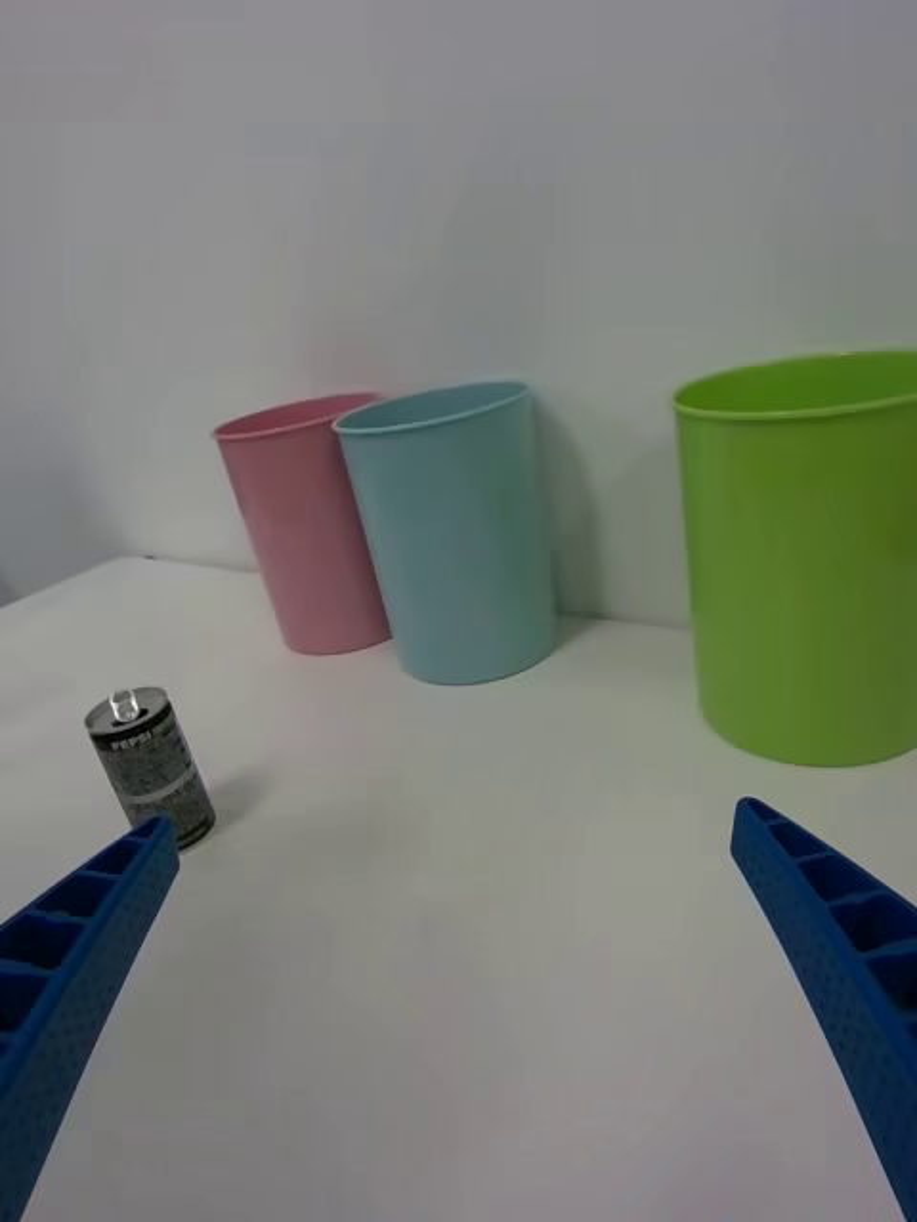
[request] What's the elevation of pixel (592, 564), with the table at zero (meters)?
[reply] 0.055 m
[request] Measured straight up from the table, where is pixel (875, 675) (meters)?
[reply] 0.064 m
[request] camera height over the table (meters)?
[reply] 0.315 m
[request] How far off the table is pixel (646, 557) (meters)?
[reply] 0.065 m
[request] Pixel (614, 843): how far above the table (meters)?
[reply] 0.000 m
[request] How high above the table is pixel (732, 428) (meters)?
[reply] 0.214 m
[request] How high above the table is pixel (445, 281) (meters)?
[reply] 0.308 m
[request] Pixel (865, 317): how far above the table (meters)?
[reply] 0.242 m
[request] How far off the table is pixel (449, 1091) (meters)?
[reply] 0.000 m
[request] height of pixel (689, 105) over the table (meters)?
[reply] 0.384 m
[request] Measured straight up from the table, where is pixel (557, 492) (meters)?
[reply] 0.121 m
